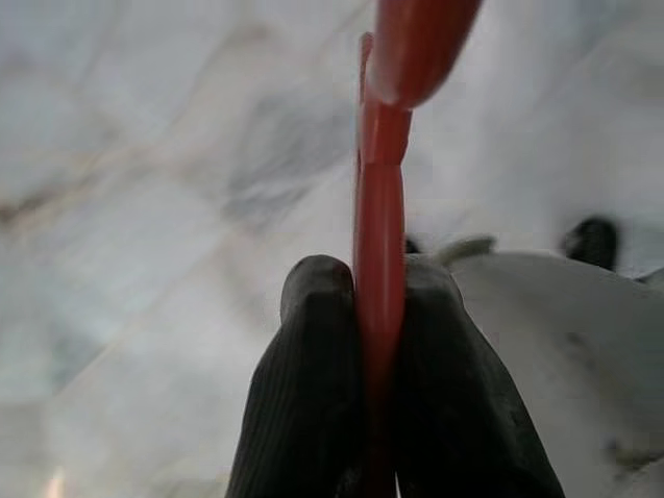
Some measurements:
- distance from camera to the point at [317, 263] (millimeters): 82
- depth to the point at [346, 334] (millimeters): 62
- the point at [317, 263]–the point at [491, 369] distance (millimeters): 37
- the point at [276, 247] range from camera (millimeters): 613
- the point at [340, 184] depth estimate (millimeters): 602
